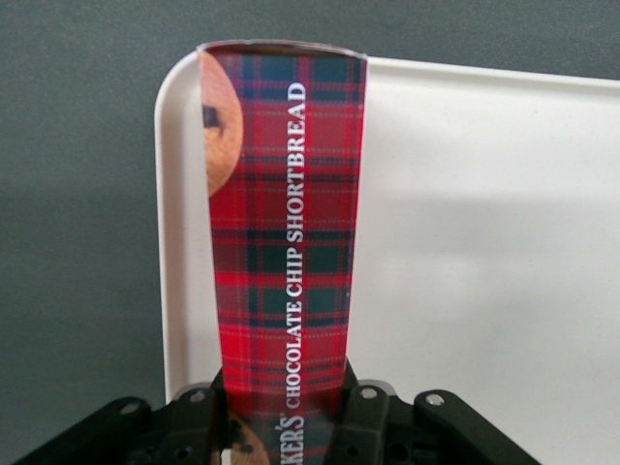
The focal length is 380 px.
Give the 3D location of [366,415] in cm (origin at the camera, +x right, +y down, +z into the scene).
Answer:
(1.5, 4.8, 10.1)

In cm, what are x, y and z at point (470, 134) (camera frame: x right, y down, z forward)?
(7.7, -5.1, 18.3)

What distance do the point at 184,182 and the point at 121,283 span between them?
0.063m

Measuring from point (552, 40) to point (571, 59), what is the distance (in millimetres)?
13

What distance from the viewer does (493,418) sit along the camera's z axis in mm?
227

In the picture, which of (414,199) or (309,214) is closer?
(309,214)

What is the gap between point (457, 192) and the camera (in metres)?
0.190

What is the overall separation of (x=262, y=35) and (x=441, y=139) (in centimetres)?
9.7

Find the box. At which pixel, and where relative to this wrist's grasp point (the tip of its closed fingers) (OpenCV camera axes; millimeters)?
[285, 223], offset (4, -57, -54)

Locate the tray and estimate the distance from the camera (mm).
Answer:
(475, 252), 200 mm

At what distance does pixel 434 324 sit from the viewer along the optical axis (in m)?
0.210

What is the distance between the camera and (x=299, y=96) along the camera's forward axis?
0.318 ft

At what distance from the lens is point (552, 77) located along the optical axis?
17.5 cm

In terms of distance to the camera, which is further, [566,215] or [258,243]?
[566,215]

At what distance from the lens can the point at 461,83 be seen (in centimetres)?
17.7

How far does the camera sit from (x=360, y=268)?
0.654ft

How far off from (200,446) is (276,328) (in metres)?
0.042

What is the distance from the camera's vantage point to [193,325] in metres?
0.198

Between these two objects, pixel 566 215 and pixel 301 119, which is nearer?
pixel 301 119
